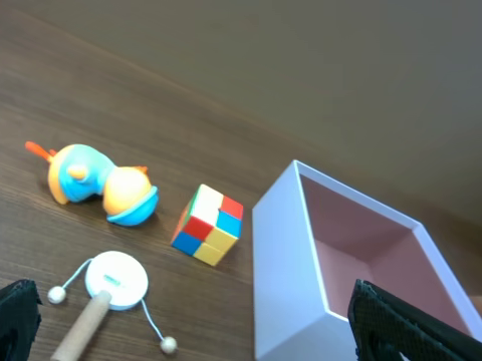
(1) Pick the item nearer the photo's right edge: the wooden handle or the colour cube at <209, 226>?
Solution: the colour cube
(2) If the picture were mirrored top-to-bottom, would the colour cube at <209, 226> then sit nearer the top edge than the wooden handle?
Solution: no
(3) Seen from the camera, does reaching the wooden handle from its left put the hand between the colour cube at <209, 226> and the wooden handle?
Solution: no
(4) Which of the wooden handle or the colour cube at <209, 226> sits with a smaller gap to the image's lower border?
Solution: the wooden handle
